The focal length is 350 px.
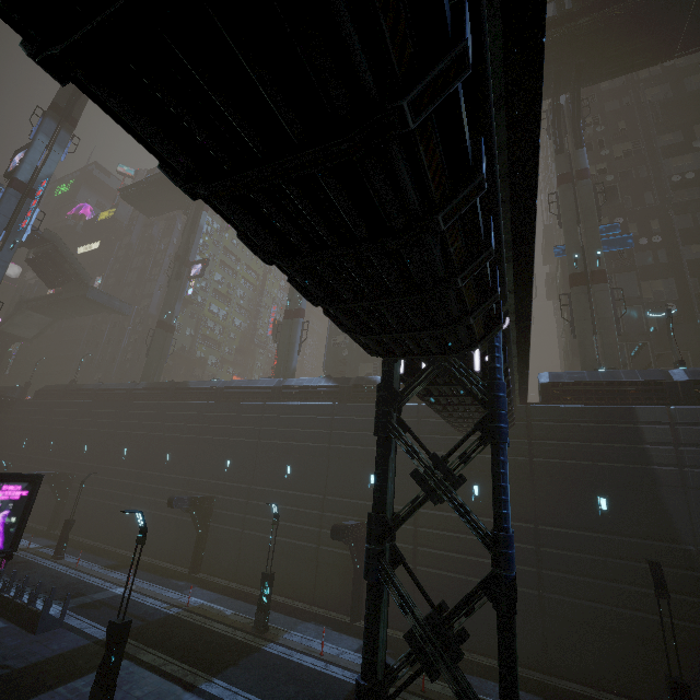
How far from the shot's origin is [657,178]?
1222 inches

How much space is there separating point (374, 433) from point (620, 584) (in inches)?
612

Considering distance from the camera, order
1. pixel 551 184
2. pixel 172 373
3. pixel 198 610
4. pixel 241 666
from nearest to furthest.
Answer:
1. pixel 241 666
2. pixel 198 610
3. pixel 551 184
4. pixel 172 373

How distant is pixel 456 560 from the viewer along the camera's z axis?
18.1m

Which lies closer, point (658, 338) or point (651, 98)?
point (658, 338)

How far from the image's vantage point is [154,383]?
34.4 m

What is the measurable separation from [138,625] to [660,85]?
5801 cm

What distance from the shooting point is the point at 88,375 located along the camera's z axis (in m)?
57.5

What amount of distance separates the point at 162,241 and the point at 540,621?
68.2 m

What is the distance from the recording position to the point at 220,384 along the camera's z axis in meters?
30.5

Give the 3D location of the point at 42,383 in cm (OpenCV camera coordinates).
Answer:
(-5517, 598, 6272)

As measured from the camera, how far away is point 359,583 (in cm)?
1939

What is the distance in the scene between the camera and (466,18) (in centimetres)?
271

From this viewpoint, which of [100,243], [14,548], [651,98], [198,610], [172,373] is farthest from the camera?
[100,243]

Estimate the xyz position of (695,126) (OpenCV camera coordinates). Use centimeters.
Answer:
(3087, -2001, 3131)

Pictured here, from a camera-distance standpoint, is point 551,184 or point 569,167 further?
point 551,184

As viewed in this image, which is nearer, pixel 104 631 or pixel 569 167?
pixel 104 631

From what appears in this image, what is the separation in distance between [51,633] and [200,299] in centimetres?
5216

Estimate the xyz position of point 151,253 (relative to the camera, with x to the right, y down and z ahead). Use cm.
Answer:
(-3540, -1726, 6241)

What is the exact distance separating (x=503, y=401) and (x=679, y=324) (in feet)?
96.4

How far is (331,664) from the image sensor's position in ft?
47.5

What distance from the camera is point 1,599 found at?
1596cm

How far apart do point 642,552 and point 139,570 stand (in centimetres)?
2872
